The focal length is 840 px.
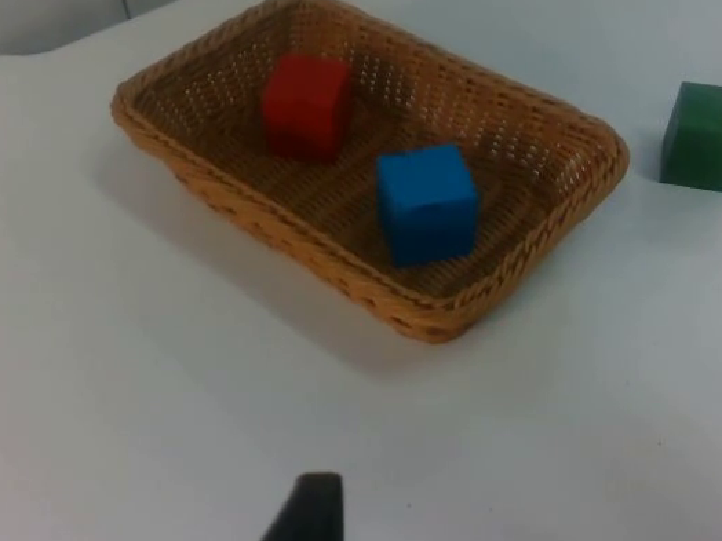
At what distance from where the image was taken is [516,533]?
1.361 ft

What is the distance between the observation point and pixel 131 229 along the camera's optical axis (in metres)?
0.565

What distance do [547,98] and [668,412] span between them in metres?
0.210

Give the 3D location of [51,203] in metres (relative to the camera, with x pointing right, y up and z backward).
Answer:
(-0.211, 0.046, -0.584)

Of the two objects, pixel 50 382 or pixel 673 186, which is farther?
pixel 673 186

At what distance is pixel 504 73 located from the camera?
67.3 cm

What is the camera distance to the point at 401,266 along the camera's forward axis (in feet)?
1.706

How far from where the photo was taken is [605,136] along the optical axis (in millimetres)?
516

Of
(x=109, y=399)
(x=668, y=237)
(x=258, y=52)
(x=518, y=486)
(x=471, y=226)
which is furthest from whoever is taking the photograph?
(x=258, y=52)

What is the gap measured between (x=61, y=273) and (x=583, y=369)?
0.327 m

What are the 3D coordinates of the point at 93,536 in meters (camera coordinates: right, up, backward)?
(-0.133, -0.132, -0.419)

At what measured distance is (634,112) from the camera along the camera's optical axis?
63.6 cm

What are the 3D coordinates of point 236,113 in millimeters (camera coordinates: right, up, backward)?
(-90, 114, -617)

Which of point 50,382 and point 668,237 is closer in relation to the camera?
point 50,382

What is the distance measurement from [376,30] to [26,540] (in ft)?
1.298

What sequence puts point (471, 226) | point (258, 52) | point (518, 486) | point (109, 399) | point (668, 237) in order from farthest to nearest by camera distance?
1. point (258, 52)
2. point (668, 237)
3. point (471, 226)
4. point (109, 399)
5. point (518, 486)

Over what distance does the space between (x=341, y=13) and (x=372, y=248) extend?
0.631ft

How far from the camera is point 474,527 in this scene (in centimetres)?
41.7

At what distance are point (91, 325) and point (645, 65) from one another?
0.464m

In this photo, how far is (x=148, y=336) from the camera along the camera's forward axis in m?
0.504

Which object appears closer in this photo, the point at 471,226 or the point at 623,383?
the point at 623,383

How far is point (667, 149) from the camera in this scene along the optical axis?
0.573 meters

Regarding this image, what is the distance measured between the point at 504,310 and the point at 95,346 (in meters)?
0.245
